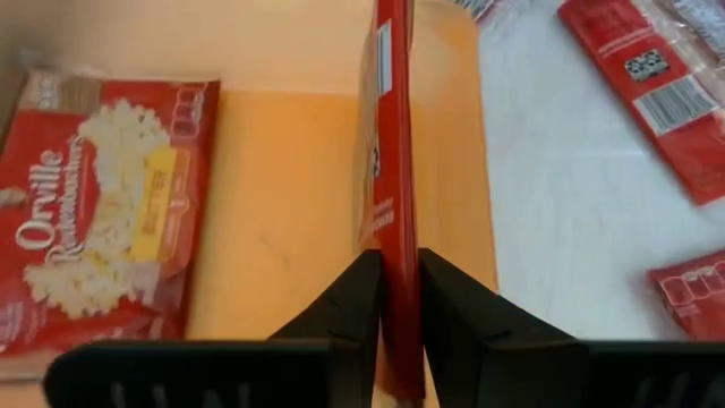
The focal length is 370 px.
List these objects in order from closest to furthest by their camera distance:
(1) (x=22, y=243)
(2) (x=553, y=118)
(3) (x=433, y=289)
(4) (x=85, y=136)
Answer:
(3) (x=433, y=289)
(1) (x=22, y=243)
(4) (x=85, y=136)
(2) (x=553, y=118)

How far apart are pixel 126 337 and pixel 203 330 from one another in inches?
1.28

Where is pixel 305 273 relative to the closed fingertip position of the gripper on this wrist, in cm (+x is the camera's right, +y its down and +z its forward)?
(-4.1, 1.5, 8.1)

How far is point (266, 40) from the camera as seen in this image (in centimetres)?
19.6

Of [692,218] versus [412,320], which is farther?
[692,218]

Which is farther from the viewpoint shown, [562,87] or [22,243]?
[562,87]

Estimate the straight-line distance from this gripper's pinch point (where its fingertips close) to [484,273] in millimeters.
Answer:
101

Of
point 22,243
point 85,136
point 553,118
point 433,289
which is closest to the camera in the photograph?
point 433,289

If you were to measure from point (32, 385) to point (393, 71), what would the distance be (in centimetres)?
19.1

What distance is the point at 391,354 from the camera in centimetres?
8.8

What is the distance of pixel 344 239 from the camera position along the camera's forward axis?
0.20 metres

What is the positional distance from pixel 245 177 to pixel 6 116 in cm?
12.7

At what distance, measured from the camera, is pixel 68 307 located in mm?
165

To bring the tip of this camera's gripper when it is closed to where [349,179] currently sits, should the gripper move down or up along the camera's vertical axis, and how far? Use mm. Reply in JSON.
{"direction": "up", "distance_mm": 35}

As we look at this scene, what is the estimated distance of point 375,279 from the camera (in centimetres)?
8.4

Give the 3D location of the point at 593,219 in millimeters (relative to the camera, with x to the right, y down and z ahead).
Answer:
(132, 7, 210)

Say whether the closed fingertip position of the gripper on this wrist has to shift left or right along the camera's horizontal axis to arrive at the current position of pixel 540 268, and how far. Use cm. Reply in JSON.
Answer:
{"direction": "right", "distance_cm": 8.5}

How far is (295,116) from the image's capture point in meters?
0.22

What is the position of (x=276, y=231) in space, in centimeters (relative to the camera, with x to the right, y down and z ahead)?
(-4.8, 1.3, 19.9)

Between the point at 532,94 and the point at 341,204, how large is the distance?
0.15 m

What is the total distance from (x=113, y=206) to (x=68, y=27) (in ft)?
0.33

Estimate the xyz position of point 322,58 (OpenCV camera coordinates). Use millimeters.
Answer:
(-24, -83, 204)

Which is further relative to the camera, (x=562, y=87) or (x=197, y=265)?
(x=562, y=87)

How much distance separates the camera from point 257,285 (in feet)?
0.61

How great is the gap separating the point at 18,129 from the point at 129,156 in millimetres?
59

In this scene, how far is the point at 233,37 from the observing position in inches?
7.68

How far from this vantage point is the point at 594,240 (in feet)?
0.67
